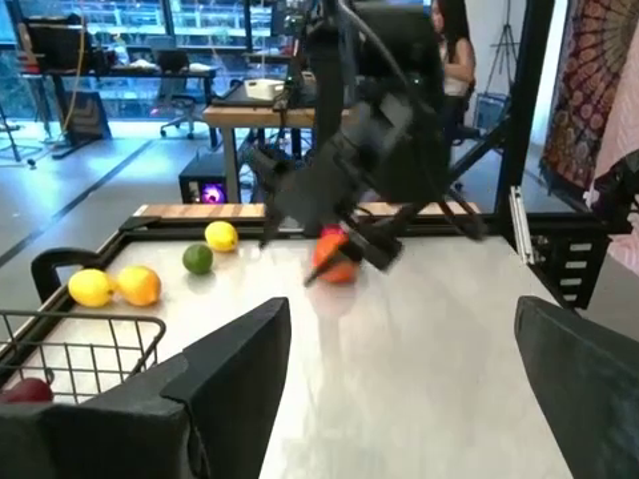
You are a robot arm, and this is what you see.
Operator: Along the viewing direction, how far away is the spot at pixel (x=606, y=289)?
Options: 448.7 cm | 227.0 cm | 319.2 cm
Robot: 227.0 cm
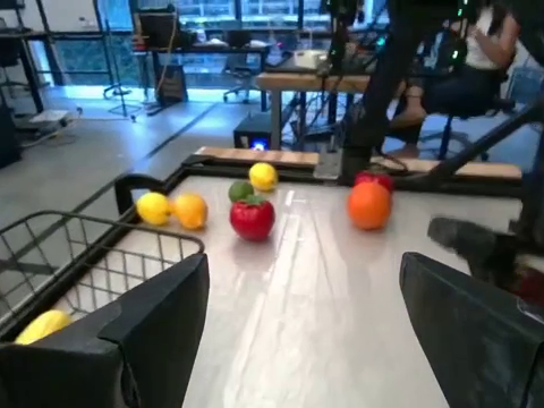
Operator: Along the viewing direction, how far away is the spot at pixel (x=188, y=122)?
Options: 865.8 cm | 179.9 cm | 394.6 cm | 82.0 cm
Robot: 394.6 cm
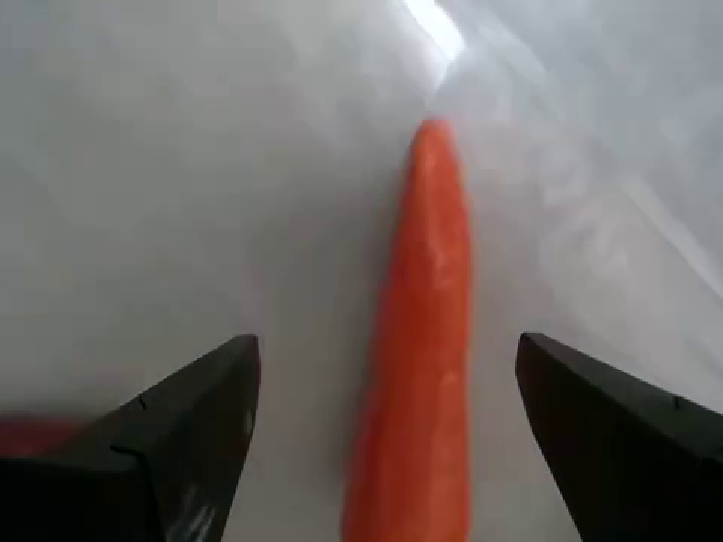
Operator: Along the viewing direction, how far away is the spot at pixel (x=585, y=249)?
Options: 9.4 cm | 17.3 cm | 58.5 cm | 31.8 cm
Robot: 17.3 cm
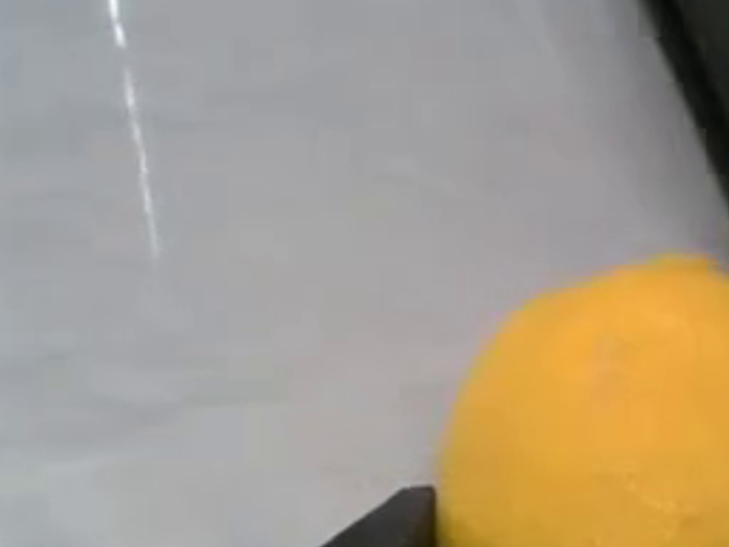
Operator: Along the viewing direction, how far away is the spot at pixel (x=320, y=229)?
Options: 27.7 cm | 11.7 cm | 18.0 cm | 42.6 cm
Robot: 18.0 cm
